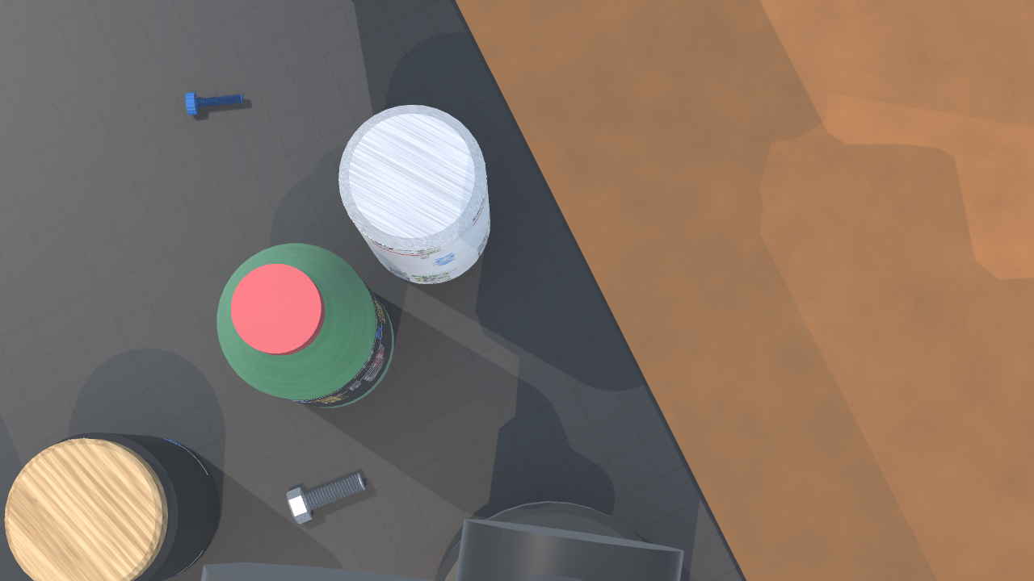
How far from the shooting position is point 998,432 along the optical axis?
1493 mm

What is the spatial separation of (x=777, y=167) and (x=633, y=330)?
0.180m

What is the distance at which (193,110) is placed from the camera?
0.786 m

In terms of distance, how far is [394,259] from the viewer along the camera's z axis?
700mm

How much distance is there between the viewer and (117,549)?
655mm

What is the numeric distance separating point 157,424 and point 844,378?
82.9 cm

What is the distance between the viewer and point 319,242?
2.587ft

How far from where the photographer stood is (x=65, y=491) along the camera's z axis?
0.656 m

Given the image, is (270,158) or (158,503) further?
(270,158)

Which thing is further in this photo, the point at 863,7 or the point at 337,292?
the point at 863,7

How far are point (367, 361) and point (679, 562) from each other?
5.41 inches

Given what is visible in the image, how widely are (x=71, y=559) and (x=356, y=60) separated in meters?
0.258

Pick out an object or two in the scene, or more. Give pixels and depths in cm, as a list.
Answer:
- can (418,192): 65.5 cm
- jar (111,509): 65.6 cm

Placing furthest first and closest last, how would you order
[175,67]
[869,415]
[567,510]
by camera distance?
[869,415], [175,67], [567,510]

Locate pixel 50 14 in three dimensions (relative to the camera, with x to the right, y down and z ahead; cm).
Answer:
(-20.2, -12.0, 79.7)

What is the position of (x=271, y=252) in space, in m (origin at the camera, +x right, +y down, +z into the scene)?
(-0.088, -0.013, 0.659)

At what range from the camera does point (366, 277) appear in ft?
2.583

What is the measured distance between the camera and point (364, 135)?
0.657 metres
